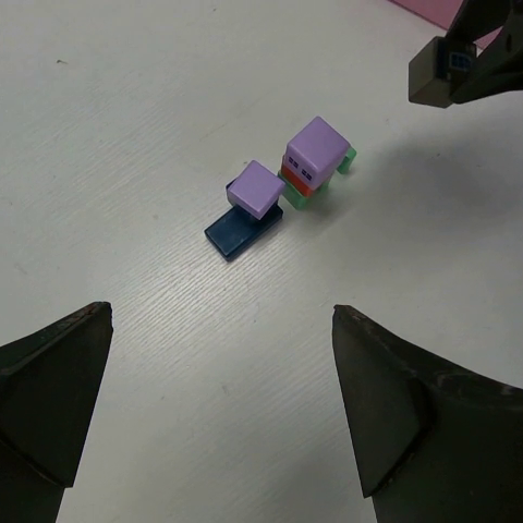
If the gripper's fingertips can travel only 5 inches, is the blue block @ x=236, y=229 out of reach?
yes
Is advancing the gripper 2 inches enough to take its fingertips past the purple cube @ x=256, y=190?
no
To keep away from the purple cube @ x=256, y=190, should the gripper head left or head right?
left
